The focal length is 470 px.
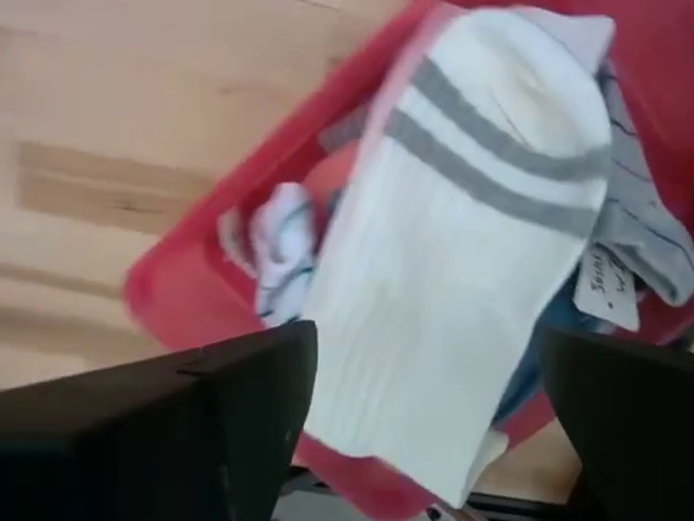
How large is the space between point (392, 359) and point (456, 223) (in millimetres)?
61

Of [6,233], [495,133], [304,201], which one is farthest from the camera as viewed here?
[6,233]

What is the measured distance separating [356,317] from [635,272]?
13.4 centimetres

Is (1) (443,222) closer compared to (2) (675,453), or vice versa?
(2) (675,453)

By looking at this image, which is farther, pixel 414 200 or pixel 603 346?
pixel 414 200

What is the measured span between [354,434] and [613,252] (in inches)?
5.61

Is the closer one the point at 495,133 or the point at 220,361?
the point at 220,361

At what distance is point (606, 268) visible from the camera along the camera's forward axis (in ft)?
0.686

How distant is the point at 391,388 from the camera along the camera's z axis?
7.63 inches

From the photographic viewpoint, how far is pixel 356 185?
0.612 ft

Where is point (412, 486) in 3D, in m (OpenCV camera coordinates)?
(0.036, 0.124, 0.252)

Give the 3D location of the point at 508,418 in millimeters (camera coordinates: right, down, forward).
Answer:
(78, 77, 220)

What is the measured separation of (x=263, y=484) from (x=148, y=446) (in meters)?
0.037

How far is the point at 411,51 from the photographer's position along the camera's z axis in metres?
0.176

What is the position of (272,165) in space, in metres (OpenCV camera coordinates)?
(-0.038, -0.049, 0.245)

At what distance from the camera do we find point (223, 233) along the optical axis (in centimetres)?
25.0

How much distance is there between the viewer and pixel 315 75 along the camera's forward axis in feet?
0.777

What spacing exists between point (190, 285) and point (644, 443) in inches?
9.26

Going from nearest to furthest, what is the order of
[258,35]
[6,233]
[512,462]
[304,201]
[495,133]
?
[495,133], [304,201], [258,35], [6,233], [512,462]

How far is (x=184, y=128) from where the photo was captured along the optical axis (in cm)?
24.8

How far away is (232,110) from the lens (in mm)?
244

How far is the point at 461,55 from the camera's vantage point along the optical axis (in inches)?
6.56

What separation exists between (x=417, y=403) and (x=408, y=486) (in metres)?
0.090
